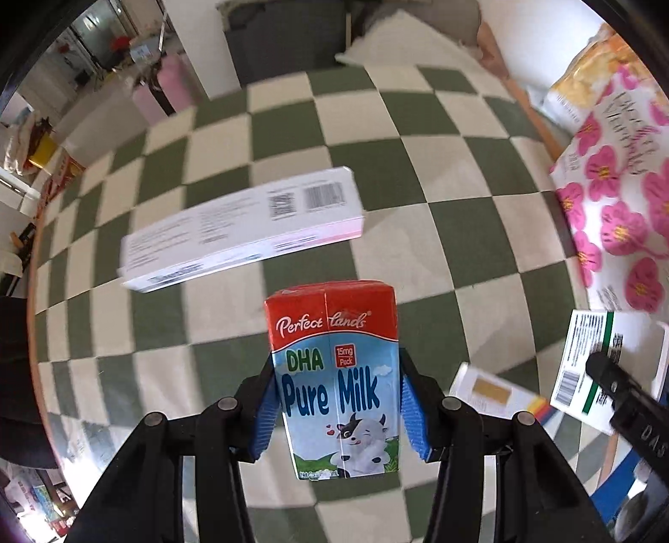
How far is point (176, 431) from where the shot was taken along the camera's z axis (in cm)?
6.3

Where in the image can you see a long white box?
(247, 230)

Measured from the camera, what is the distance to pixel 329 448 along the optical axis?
0.094 meters

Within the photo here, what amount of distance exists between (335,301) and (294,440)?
6.4 centimetres

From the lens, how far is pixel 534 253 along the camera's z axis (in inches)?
10.41

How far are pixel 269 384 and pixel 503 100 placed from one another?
1.874ft

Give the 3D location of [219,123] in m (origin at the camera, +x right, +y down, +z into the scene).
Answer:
(-0.180, -0.235, 0.333)

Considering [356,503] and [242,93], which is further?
[242,93]

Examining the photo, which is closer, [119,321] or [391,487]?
[391,487]

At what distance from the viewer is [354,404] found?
0.313 ft

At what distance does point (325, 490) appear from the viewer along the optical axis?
0.692 feet

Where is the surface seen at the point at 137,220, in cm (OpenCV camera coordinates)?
(-29.1, -8.0, 30.1)

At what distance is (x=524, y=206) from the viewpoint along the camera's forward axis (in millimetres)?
282

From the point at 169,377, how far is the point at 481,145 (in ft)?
1.703

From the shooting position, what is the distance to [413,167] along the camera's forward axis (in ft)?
0.977

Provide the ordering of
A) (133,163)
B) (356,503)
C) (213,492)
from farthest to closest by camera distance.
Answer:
(133,163) > (356,503) > (213,492)

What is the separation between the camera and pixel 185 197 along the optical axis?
0.301m

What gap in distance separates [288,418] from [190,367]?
0.712 ft
